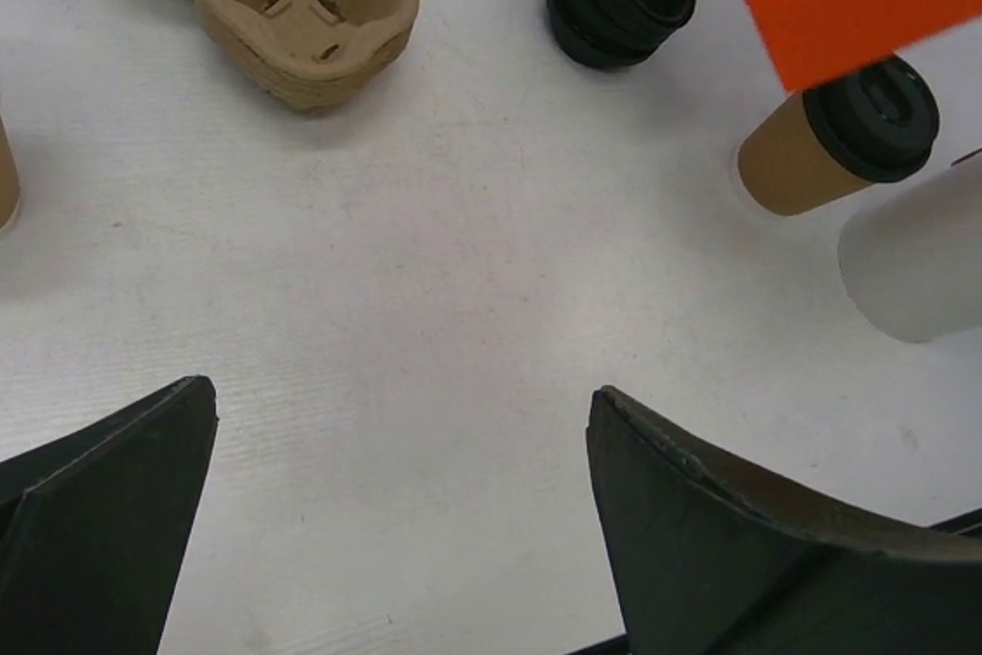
Measured from the fingertips, the black lid at (874, 115) is 15.0 inches away.
